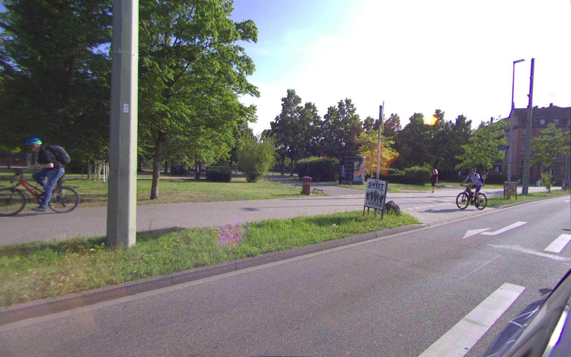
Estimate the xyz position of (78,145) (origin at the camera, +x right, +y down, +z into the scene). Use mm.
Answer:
(-6321, -874, 9181)

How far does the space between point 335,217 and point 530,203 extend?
1459 centimetres

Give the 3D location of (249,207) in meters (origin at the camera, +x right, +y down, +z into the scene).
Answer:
(-1.06, 1.03, 9.86)

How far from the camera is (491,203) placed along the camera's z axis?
15428mm

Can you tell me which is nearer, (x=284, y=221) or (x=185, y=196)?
(x=284, y=221)

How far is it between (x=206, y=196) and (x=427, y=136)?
51771 mm

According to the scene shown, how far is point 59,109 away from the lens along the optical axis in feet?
24.6

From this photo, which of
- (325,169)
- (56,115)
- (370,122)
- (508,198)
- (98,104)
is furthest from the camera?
(370,122)

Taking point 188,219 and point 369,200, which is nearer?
point 188,219

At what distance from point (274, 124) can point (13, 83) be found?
41.3 meters

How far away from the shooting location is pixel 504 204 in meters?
14.8

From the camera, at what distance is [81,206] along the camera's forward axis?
7789mm

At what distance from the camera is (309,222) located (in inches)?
305

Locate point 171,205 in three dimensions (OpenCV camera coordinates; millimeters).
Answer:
(-3529, 933, 9489)

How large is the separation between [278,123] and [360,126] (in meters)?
13.8

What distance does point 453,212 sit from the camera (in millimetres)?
11766

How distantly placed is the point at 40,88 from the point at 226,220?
6.21 meters

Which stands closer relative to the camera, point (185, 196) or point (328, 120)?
point (185, 196)

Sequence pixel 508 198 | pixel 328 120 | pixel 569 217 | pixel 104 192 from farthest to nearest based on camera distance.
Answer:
pixel 328 120
pixel 508 198
pixel 104 192
pixel 569 217

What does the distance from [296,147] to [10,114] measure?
127ft

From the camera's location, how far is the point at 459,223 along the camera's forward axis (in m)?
9.24

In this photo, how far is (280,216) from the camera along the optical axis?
842cm

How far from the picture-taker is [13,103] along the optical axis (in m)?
8.63
